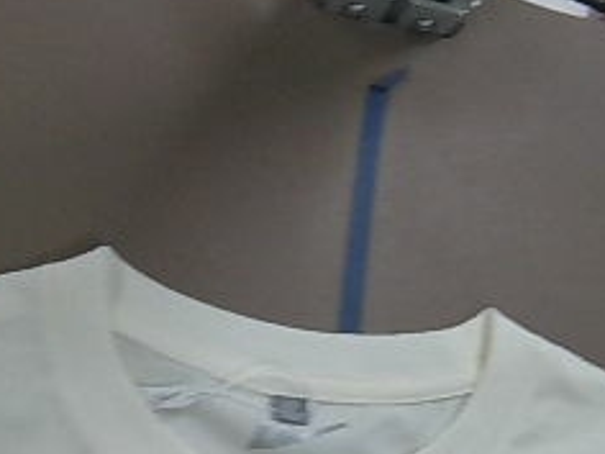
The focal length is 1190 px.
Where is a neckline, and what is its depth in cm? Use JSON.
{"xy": [101, 298], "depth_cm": 43.5}
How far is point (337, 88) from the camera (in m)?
0.519
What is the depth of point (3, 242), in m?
0.452
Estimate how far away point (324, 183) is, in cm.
50.1
